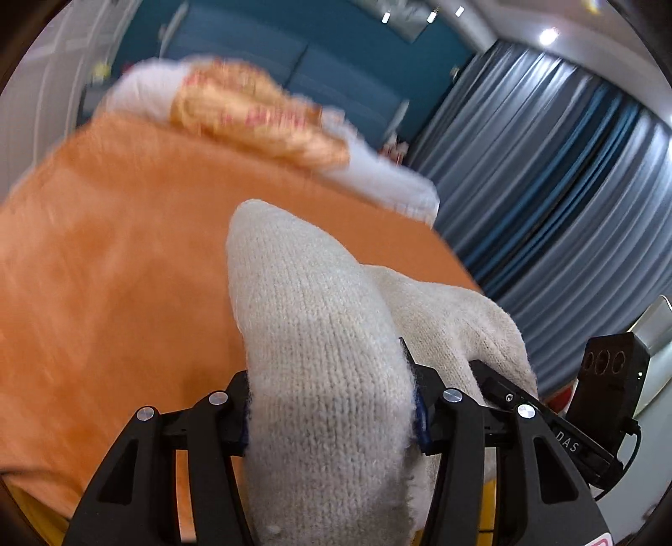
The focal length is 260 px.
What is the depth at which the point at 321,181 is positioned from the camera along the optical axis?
0.982m

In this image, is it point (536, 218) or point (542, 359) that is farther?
point (536, 218)

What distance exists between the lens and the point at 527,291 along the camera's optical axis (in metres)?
1.262

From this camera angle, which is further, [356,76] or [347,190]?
[356,76]

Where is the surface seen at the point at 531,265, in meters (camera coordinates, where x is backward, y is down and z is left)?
(-1.249, -0.097, -1.174)

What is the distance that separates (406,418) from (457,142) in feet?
7.356

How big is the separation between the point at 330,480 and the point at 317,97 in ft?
6.402

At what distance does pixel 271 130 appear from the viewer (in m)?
0.809

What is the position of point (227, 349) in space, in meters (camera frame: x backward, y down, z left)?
(-0.324, 0.093, 0.151)

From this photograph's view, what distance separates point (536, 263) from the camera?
48.07 inches

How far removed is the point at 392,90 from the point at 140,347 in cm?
223.5

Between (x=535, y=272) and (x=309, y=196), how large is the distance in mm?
1359

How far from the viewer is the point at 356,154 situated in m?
0.988

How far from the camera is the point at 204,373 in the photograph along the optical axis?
28.1cm

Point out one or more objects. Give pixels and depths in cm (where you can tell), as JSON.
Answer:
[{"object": "cream knitted sweater", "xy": [319, 345], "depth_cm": 8.8}, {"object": "orange flowered pillow", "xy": [256, 122], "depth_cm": 77.8}, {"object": "orange bed", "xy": [105, 273]}]

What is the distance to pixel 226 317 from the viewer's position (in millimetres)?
358

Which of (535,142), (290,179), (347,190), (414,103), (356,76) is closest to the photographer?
(290,179)

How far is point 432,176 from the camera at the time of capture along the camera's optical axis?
1.933 m
